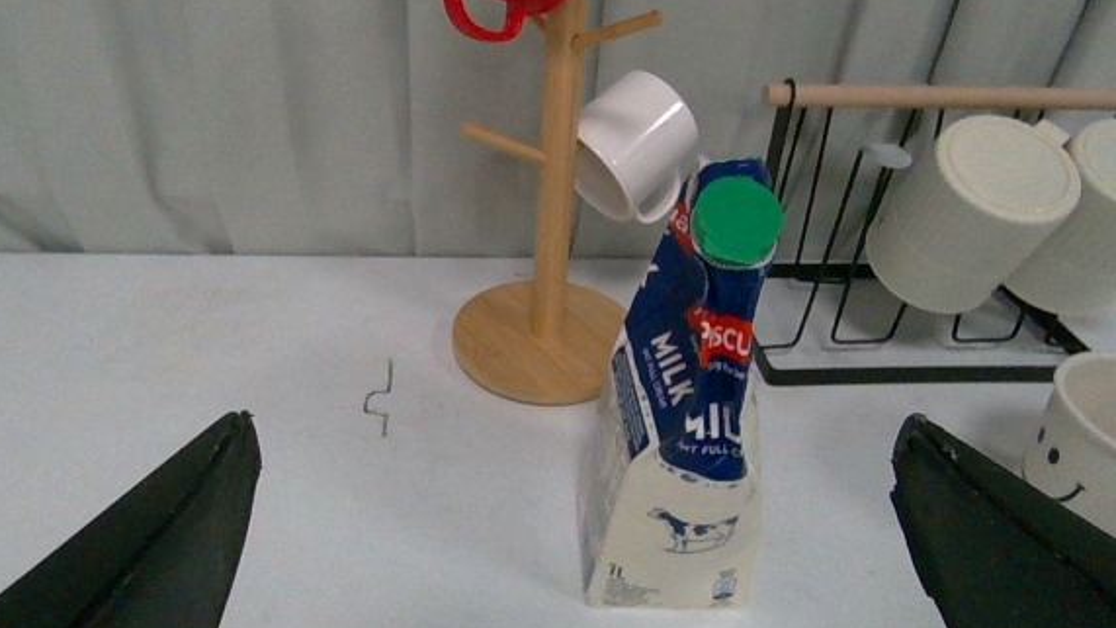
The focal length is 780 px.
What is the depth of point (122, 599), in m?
0.070
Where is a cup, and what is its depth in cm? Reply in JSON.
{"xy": [636, 132], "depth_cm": 45.7}
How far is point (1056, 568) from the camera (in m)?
0.074
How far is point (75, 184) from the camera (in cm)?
56.8
